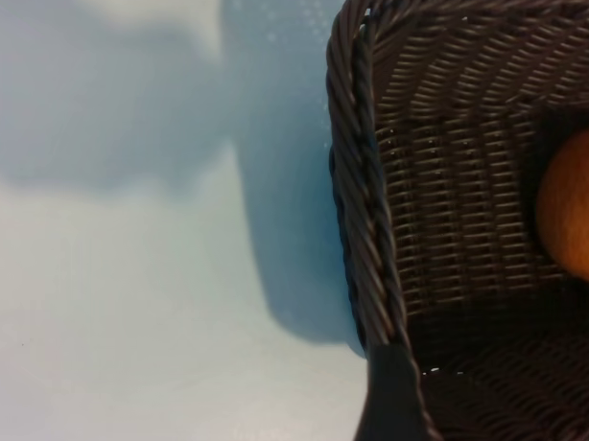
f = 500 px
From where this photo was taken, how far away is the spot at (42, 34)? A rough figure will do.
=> The depth is 0.20m.
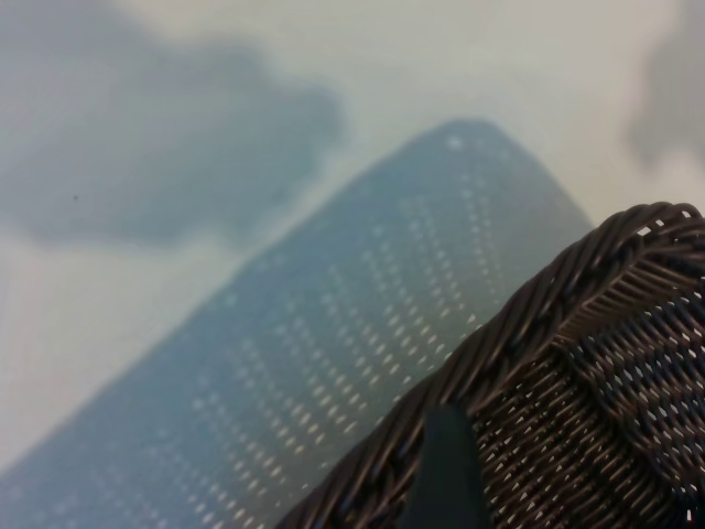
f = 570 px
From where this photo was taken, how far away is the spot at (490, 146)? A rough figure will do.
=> The depth is 0.22m.
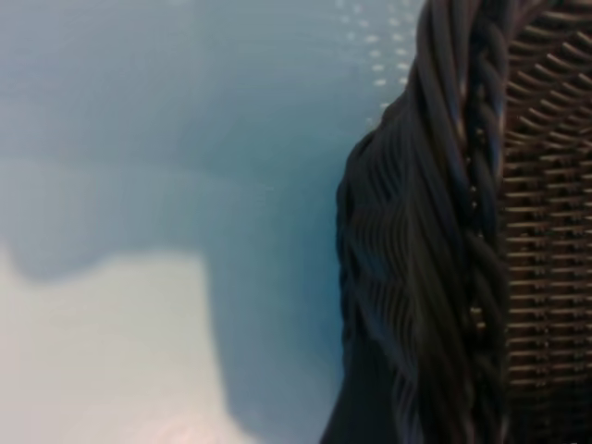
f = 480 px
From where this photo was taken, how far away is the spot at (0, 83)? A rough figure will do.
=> The depth is 0.11m.
